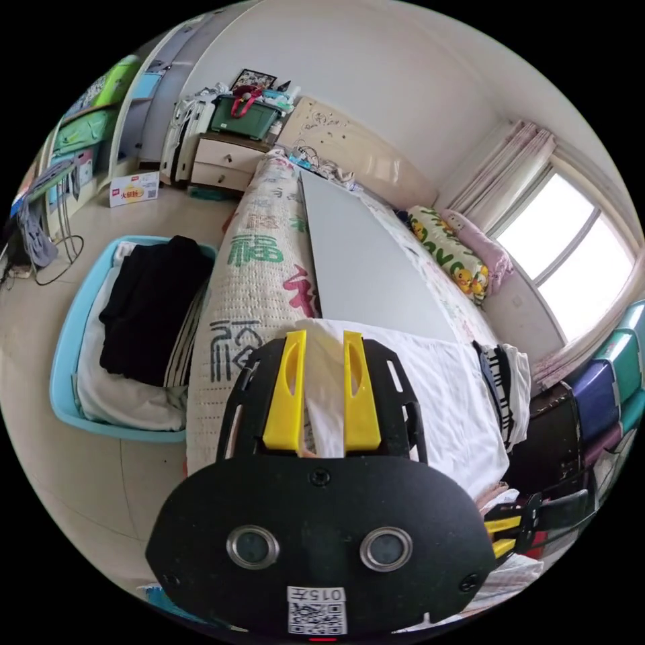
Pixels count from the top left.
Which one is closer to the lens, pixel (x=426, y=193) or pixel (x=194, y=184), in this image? Pixel (x=194, y=184)
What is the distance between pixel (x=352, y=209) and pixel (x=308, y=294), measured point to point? 1011 millimetres
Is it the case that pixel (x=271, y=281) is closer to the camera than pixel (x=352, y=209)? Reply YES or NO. YES
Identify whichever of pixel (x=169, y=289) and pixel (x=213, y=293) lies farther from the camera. Pixel (x=169, y=289)
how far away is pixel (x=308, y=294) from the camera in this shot 375 millimetres
